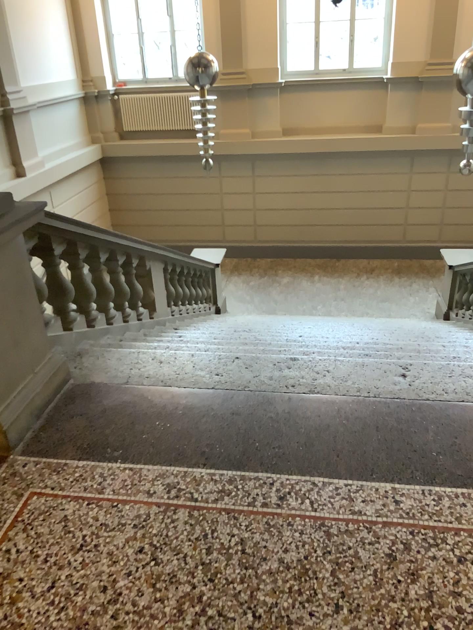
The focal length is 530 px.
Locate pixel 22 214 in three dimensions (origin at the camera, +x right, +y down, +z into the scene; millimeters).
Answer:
(-896, -396, 2215)

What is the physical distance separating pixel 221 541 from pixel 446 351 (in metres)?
1.81

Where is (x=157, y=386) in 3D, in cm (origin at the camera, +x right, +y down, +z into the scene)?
(-38, 38, 257)

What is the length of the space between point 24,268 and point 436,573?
1945 mm

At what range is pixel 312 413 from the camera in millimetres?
2328

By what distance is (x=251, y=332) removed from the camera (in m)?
3.50

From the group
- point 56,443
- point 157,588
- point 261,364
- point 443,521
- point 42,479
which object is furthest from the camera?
point 261,364

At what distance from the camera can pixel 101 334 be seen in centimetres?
324

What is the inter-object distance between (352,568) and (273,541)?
26cm

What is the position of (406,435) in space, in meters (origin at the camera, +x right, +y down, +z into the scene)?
(0.70, 0.52, 2.16)

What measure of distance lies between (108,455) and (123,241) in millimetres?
2045

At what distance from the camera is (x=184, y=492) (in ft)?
6.35

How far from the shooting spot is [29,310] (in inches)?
92.5

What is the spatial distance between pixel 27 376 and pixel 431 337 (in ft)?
7.73

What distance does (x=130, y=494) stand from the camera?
1.94m

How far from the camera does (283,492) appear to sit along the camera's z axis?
191 centimetres

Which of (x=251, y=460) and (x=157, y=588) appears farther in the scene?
(x=251, y=460)

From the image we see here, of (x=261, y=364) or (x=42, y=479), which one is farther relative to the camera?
(x=261, y=364)

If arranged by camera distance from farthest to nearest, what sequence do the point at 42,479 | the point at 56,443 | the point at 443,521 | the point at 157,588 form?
the point at 56,443 > the point at 42,479 > the point at 443,521 > the point at 157,588

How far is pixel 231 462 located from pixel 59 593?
0.74 meters

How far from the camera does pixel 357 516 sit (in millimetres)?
1799

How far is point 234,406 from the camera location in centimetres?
241
